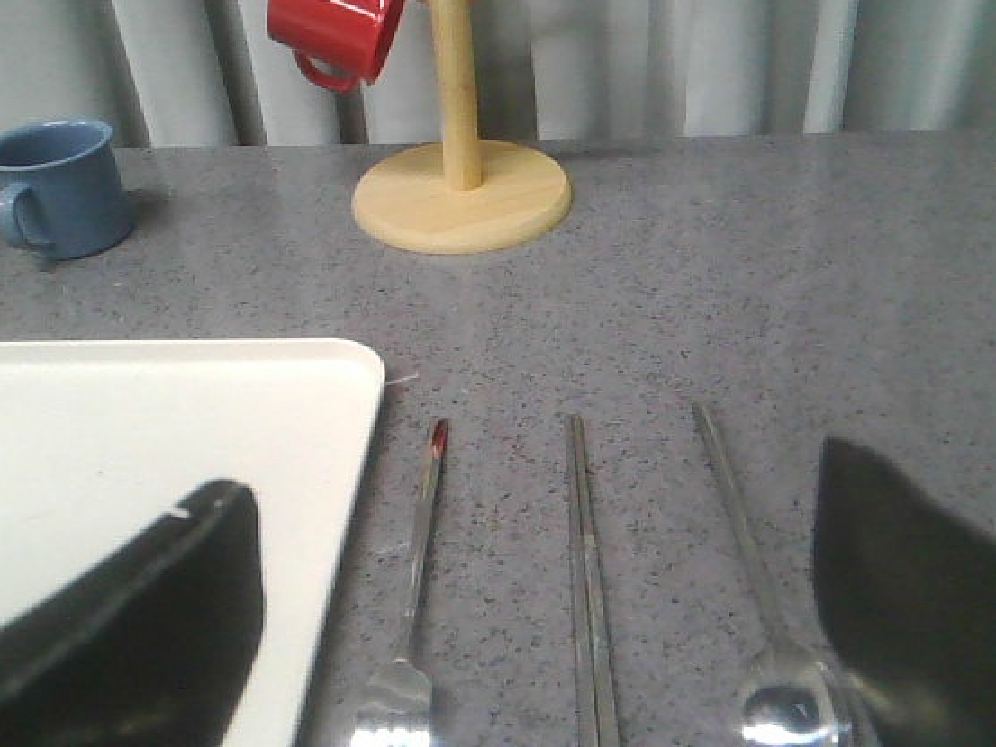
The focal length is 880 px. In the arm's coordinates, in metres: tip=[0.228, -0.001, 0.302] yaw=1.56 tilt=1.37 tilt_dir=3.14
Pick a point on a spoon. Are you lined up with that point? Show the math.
Spoon: at (793, 693)
Where the gripper would land if it went straight down: below the image
Gap right in the image: about 0.070 m
Gap up in the image: about 0.102 m
Image right, in the arm's axes = (cos(yaw), sin(yaw)) = (cos(1.56), sin(1.56)) = (0.011, 1.000)
Image up, in the arm's axes = (-sin(yaw), cos(yaw)) = (-1.000, 0.011)
Move = gap right * image right + gap up * image up = 0.070 * (0.011, 1.000) + 0.102 * (-1.000, 0.011) = (-0.101, 0.071) m
New position = tip + move = (0.228, -0.001) + (-0.101, 0.071) = (0.127, 0.070) m
Length of the move = sqrt((-0.101)^2 + 0.071^2) = 0.123 m
Lined up (within 0.02 m)? 0.123 >= 0.02, so no
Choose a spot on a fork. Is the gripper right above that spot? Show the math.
Fork: at (393, 719)
Where the gripper would land if it went straight down: below the image
Gap right in the image: about -0.065 m
Gap up in the image: about 0.095 m
Image right, in the arm's axes = (cos(yaw), sin(yaw)) = (cos(1.56), sin(1.56)) = (0.011, 1.000)
Image up, in the arm's axes = (-sin(yaw), cos(yaw)) = (-1.000, 0.011)
Move = gap right * image right + gap up * image up = -0.065 * (0.011, 1.000) + 0.095 * (-1.000, 0.011) = (-0.096, -0.064) m
New position = tip + move = (0.228, -0.001) + (-0.096, -0.064) = (0.132, -0.065) m
Length of the move = sqrt((-0.096)^2 + (-0.064)^2) = 0.115 m
Lined up (within 0.02 m)? 0.115 >= 0.02, so no
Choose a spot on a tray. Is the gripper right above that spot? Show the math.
Tray: at (81, 436)
Where the gripper would land if it went straight down: below the image
Gap right in the image: about -0.227 m
Gap up in the image: about 0.237 m
Image right, in the arm's axes = (cos(yaw), sin(yaw)) = (cos(1.56), sin(1.56)) = (0.011, 1.000)
Image up, in the arm's axes = (-sin(yaw), cos(yaw)) = (-1.000, 0.011)
Move = gap right * image right + gap up * image up = -0.227 * (0.011, 1.000) + 0.237 * (-1.000, 0.011) = (-0.239, -0.224) m
New position = tip + move = (0.228, -0.001) + (-0.239, -0.224) = (-0.011, -0.225) m
Length of the move = sqrt((-0.239)^2 + (-0.224)^2) = 0.328 m
Lined up (within 0.02 m)? 0.328 >= 0.02, so no
